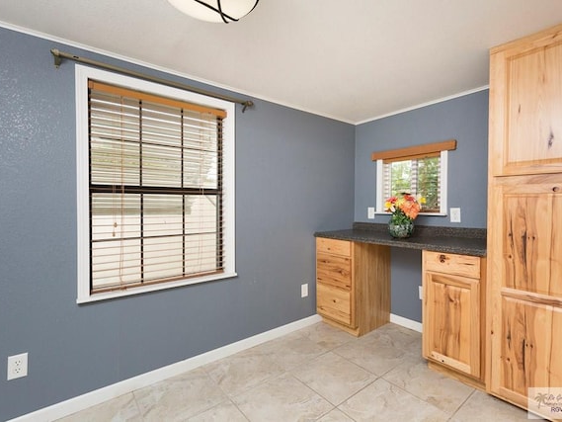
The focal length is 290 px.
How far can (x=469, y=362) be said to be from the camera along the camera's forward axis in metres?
1.86

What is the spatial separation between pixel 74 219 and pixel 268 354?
1716 mm

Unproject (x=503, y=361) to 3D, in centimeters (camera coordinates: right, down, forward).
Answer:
(133, 90, 168)

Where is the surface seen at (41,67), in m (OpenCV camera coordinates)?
(-1.35, -0.81, 1.63)

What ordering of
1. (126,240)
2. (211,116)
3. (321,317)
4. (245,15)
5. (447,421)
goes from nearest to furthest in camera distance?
(245,15)
(447,421)
(126,240)
(211,116)
(321,317)

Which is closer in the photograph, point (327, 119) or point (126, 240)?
point (126, 240)

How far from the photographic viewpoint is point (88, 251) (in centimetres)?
177

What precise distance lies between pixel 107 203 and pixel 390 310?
9.09ft

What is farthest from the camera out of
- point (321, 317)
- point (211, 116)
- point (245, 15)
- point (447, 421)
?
point (321, 317)

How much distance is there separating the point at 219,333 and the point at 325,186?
175 centimetres

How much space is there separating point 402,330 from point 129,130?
2.93m

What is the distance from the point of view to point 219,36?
1645 mm

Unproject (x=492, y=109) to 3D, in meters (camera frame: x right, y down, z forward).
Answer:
(1.28, -0.62, 1.71)

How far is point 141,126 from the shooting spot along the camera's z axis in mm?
1986

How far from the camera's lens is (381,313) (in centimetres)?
289

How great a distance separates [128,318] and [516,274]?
95.2 inches

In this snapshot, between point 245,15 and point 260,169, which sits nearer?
point 245,15

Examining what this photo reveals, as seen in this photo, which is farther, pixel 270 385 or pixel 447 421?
pixel 270 385

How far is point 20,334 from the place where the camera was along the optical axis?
1.60 metres

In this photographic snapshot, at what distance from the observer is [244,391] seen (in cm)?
190

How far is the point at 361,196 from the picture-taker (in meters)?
3.26

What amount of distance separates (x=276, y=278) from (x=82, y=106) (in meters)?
1.93

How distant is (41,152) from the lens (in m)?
1.64
